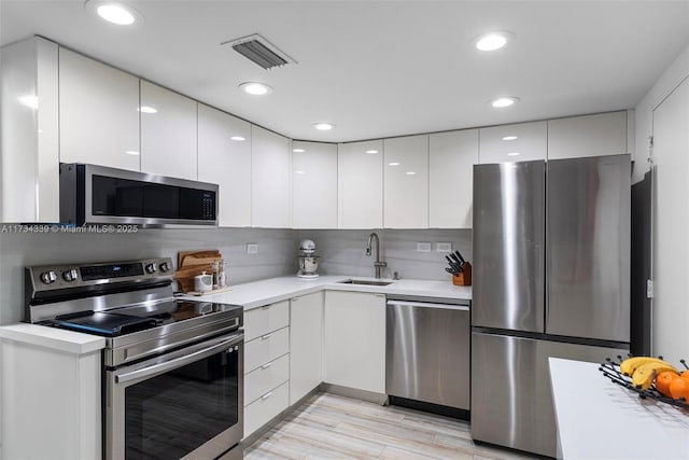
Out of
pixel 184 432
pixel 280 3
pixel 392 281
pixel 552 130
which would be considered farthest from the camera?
pixel 392 281

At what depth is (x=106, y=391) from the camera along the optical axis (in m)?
1.57

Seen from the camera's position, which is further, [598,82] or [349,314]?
[349,314]

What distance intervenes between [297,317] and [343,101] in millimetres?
1613

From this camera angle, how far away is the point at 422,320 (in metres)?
2.81

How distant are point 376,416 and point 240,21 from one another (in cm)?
274

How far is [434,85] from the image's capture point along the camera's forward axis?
2162 millimetres

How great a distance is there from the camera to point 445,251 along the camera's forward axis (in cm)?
342

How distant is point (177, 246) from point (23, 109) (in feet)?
3.90

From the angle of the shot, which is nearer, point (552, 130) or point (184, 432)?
point (184, 432)

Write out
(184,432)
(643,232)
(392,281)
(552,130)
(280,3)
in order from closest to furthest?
1. (280,3)
2. (184,432)
3. (643,232)
4. (552,130)
5. (392,281)

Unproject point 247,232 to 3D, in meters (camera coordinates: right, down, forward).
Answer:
(-0.87, 0.02, 3.29)

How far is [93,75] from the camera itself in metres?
1.81

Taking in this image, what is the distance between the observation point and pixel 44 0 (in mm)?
1366

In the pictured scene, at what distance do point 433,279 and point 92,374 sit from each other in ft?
8.87

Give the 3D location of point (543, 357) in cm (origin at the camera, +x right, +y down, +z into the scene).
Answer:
(125, 80, 232)

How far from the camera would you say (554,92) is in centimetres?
225

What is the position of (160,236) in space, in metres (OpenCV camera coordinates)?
(-1.24, 0.04, 2.49)

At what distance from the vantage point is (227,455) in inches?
83.6

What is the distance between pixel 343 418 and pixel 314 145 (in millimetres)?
2355

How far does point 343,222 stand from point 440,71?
1807 millimetres

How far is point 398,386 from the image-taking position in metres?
2.90

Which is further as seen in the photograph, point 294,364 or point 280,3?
point 294,364
